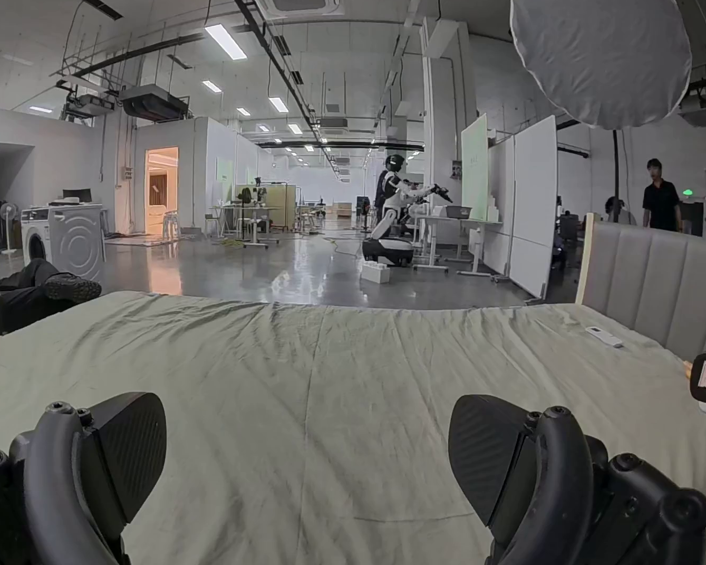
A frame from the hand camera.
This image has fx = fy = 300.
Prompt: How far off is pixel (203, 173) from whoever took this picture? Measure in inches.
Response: Around 242.8 inches.

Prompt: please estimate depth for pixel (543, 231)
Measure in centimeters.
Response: Somewhere near 257.3 centimeters.

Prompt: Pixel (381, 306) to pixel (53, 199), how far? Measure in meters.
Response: The distance is about 7.026 meters.

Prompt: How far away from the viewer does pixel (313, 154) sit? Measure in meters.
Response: That's 7.192 meters.

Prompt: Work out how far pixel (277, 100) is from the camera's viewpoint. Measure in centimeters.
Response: I'd estimate 644.3 centimeters.

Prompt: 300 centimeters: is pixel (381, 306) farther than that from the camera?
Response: No.

